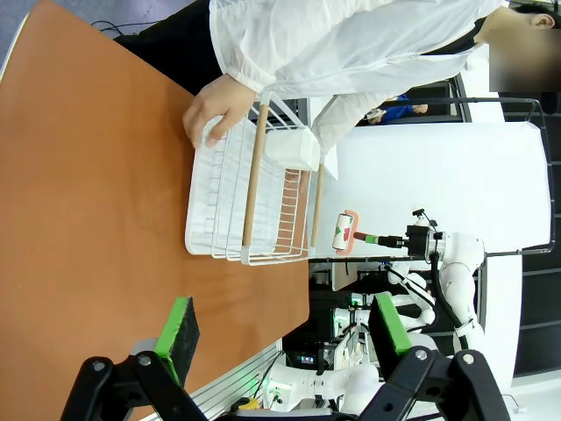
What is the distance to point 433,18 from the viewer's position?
0.48 m

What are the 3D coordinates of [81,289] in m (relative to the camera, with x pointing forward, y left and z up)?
(0.340, 0.252, -0.094)

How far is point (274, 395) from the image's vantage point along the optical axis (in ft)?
3.17

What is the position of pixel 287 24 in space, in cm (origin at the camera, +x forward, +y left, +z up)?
(46.7, -1.3, 31.8)

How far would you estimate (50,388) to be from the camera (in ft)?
0.86

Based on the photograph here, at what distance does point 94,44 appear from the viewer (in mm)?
370

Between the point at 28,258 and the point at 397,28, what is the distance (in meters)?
0.69

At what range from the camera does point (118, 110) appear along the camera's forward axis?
0.43 m

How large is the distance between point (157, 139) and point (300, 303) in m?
0.82

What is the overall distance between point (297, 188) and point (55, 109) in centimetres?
97.1

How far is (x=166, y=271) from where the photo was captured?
1.654ft

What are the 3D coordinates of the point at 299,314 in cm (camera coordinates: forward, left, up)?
(110.8, -6.9, -35.7)

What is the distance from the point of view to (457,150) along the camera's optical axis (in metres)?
1.85

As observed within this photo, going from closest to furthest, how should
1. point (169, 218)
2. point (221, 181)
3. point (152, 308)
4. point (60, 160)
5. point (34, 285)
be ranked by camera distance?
point (34, 285) → point (60, 160) → point (152, 308) → point (169, 218) → point (221, 181)

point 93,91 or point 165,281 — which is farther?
point 165,281

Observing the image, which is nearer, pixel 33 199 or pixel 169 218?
pixel 33 199

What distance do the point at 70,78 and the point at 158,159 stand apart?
0.21 meters

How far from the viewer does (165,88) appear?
1.750 ft

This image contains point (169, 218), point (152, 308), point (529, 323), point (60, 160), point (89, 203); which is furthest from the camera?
point (529, 323)

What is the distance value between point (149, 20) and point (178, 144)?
1.48 meters

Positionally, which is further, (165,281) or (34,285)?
(165,281)

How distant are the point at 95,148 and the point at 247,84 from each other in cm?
26.7

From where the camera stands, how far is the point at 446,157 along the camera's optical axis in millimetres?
1866
